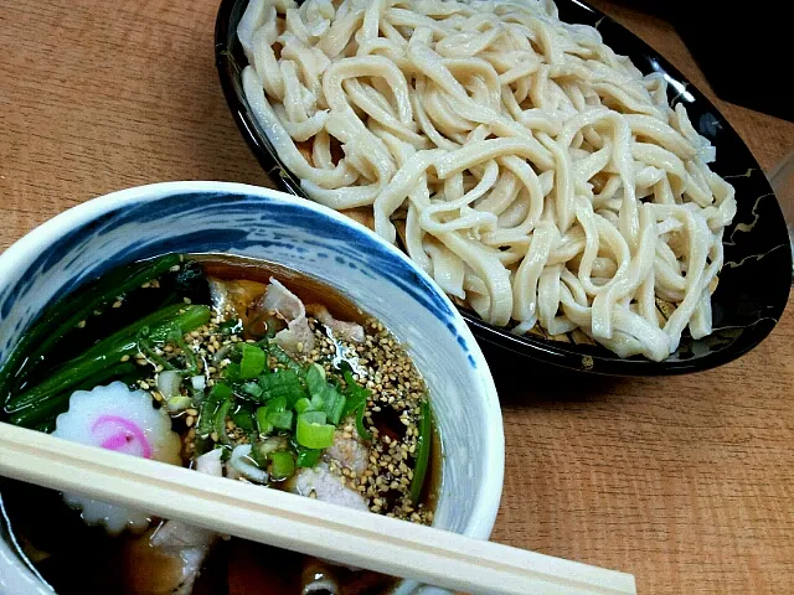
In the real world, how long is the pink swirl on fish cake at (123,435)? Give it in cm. 1.8 cm.
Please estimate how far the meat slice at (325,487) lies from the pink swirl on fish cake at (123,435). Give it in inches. 2.4 in.
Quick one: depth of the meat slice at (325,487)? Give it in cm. 31.6 cm.
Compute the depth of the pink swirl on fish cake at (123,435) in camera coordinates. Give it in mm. 301 mm.
